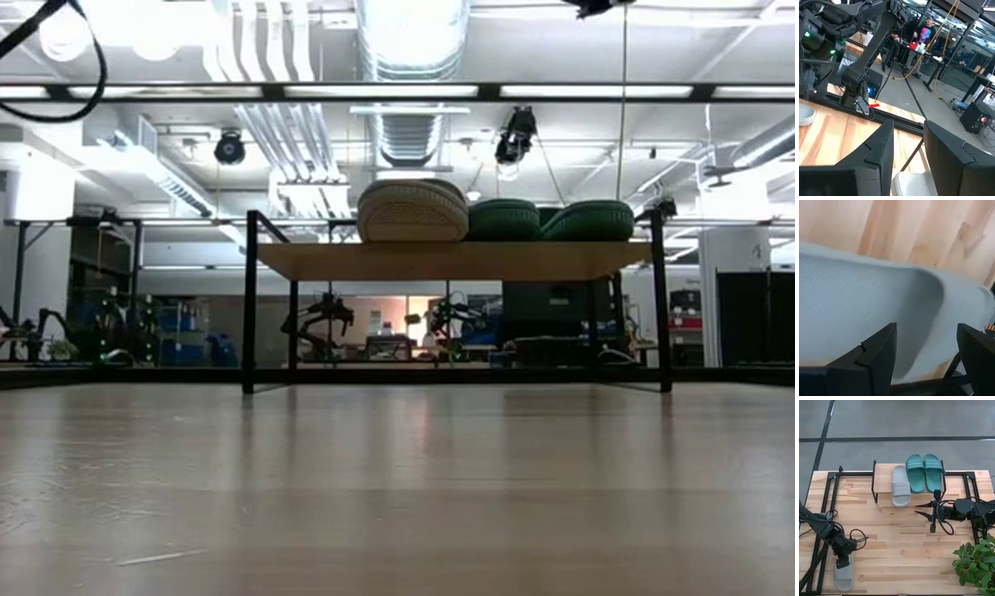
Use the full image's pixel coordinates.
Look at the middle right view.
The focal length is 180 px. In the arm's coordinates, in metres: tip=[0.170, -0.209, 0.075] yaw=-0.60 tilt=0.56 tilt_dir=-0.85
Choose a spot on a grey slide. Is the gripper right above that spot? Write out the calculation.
Grey slide: pixel (817, 298)
Spot straight below the gripper: (888, 294)
Gap right in the picture ≈ -0.054 m
Gap up in the picture ≈ 0.010 m, after correcting for the viewing angle (in raw pixels, the point is below the landing spot)
Picture right, in the arm's axes = (cos(yaw), sin(yaw)) = (cos(-0.60), sin(-0.60)) = (0.825, -0.565)
Picture up, in the arm's axes = (-sin(yaw), cos(yaw)) = (0.565, 0.825)
Move = gap right × picture right + gap up × picture up = -0.054 × (0.825, -0.565) + 0.010 × (0.565, 0.825) = (-0.039, 0.039) m
Goal = tip + move = (0.170, -0.209) + (-0.039, 0.039) = (0.131, -0.170) m
Length of the move = √((-0.039)² + 0.039²) = 0.055 m
Lined up (within 0.02 m)? 0.055 ≥ 0.02, so no
